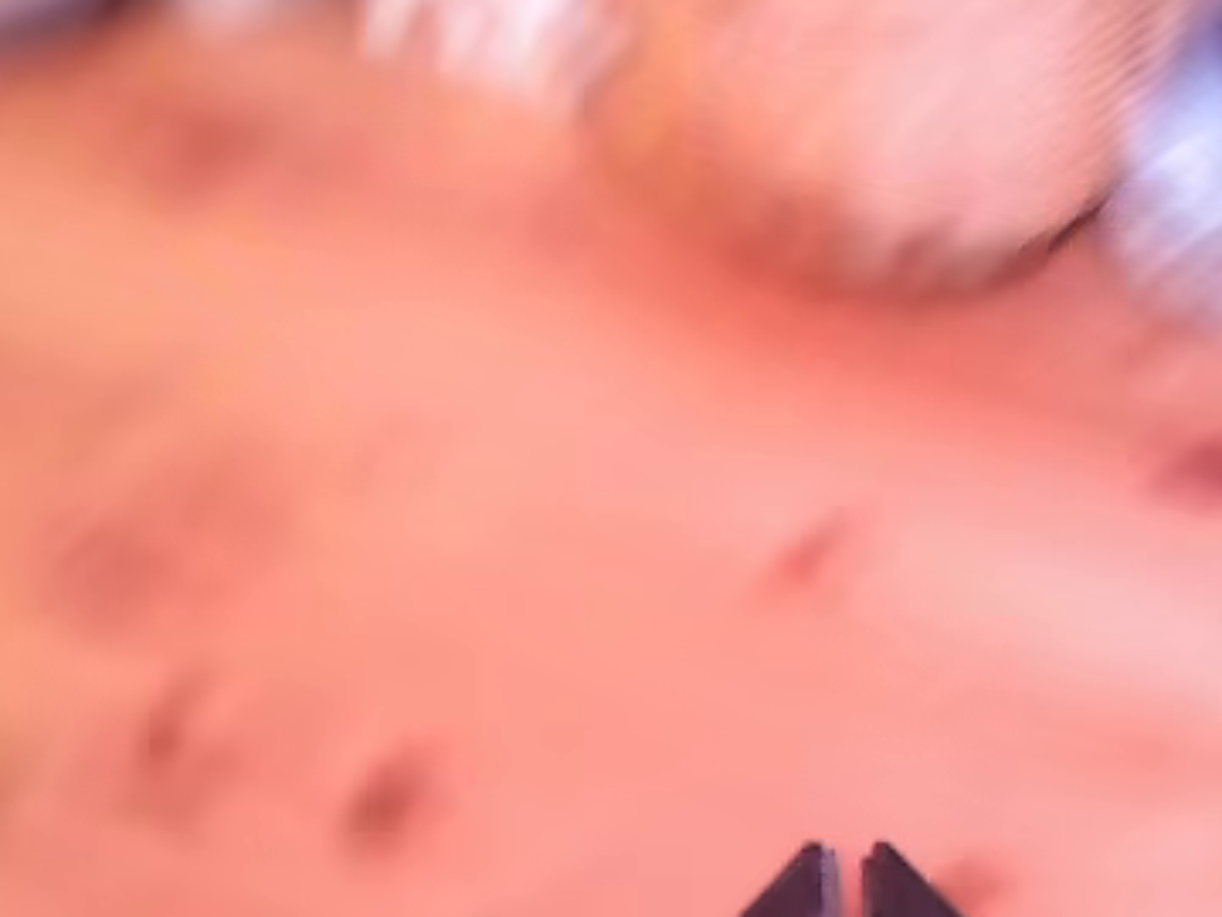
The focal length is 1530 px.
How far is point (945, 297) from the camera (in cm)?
59.1
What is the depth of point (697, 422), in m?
0.53
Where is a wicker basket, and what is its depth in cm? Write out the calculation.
Location: (880, 69)
Opposite edges: (616, 9), (1136, 92)
Span in pixels = sqrt((1136 - 616)**2 + (92 - 9)**2) = 527 px
Actual span ~ 19.2 cm
Distance from the camera = focal length * actual span / span in pixels = 1530 * 19.2 / 527 = 55.7 cm
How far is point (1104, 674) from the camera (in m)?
0.46
